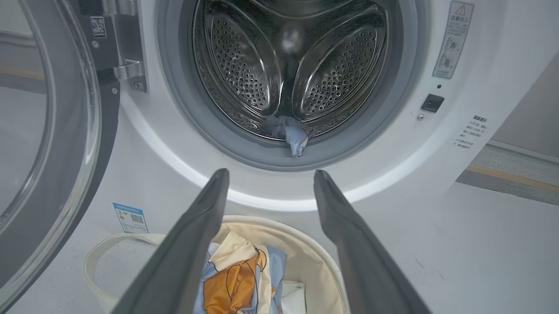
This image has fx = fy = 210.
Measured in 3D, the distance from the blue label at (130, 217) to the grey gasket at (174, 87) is 33 centimeters.
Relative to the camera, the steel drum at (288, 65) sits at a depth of 57 centimeters.
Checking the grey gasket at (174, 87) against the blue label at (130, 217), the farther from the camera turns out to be the blue label.
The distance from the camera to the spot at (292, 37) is 53 centimeters.
